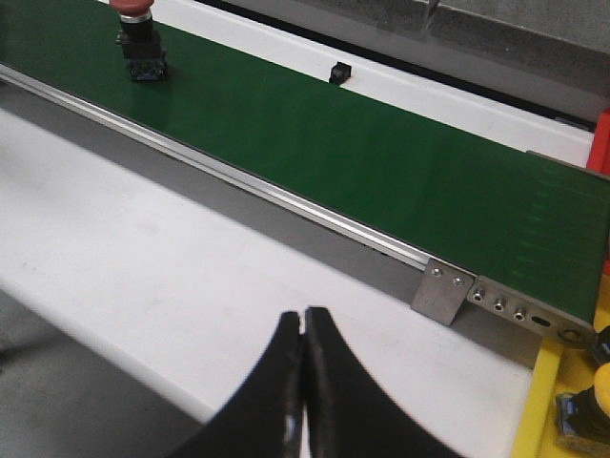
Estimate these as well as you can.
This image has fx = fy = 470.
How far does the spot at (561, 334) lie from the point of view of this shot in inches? 12.3 in.
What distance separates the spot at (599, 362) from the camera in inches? Close to 13.5 in.
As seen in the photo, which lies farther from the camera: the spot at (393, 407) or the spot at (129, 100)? The spot at (129, 100) is more distant.
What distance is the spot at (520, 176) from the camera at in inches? About 15.4 in.
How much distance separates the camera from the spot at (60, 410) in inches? I'd say 41.9 in.
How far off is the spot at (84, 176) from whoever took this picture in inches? Maybe 18.6 in.
